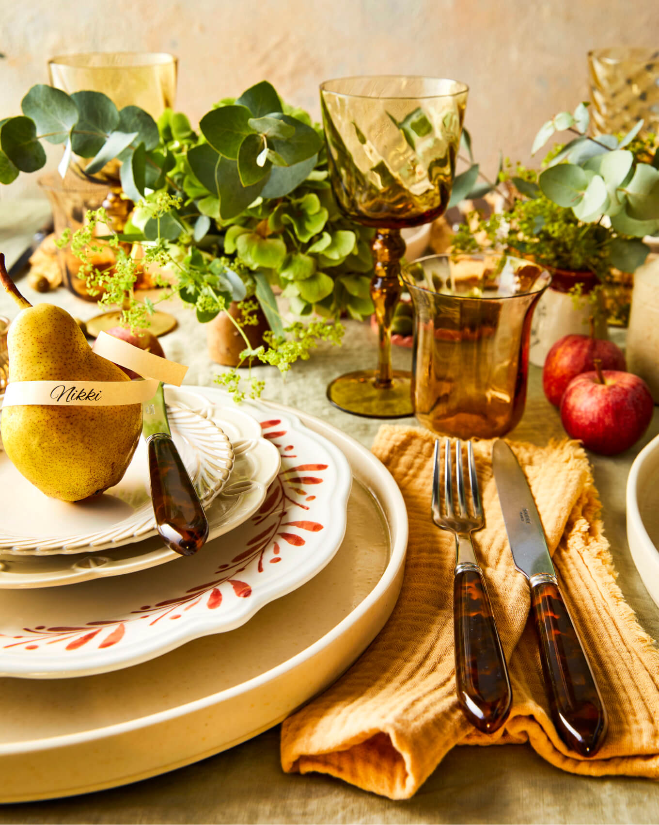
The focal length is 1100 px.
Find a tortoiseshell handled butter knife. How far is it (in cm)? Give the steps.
Location: (549, 613)
Endpoints: (499, 440), (590, 754)
Apparent size = sqrt((590 - 499)^2 + (754 - 440)^2) = 327 px
Physical size: about 13.7 cm
Distance from the camera = focal length * physical size / apparent size = 1100 * 13.7 / 327 = 46.1 cm
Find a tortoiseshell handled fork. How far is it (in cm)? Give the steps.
Location: (472, 597)
Endpoints: (447, 439), (489, 731)
Apparent size = sqrt((489 - 447)^2 + (731 - 439)^2) = 295 px
Physical size: about 12.1 cm
Distance from the camera = focal length * physical size / apparent size = 1100 * 12.1 / 295 = 45.1 cm
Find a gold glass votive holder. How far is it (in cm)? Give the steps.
Location: (471, 340)
Endpoints: (464, 437), (478, 256)
Apparent size = sqrt((478 - 464)^2 + (437 - 256)^2) = 182 px
Physical size: about 10.5 cm
Distance from the camera = focal length * physical size / apparent size = 1100 * 10.5 / 182 = 63.5 cm
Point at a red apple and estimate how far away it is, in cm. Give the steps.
Location: (606, 410)
Endpoints: (561, 411), (653, 408)
Apparent size = sqrt((653 - 561)^2 + (411 - 408)^2) = 92 px
Physical size: about 5.3 cm
Distance from the camera = focal length * physical size / apparent size = 1100 * 5.3 / 92 = 63.4 cm
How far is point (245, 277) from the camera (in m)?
0.691
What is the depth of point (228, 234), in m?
0.682
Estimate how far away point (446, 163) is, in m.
0.635
